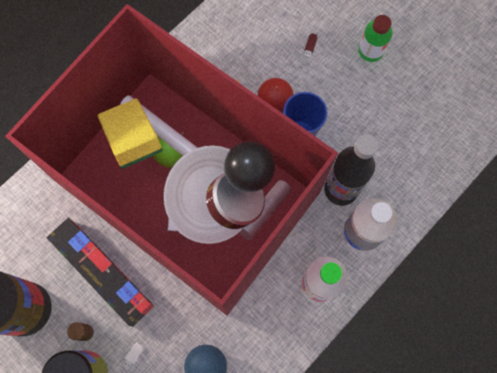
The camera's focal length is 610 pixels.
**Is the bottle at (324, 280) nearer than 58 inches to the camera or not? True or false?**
true

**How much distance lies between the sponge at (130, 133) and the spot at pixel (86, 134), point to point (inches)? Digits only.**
6.3

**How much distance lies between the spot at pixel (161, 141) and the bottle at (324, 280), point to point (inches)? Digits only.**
14.0

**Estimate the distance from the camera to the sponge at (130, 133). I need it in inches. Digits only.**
36.2

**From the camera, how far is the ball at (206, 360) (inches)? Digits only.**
36.2

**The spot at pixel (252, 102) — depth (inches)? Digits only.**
34.8

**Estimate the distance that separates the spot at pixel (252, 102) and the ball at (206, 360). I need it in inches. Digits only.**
15.3

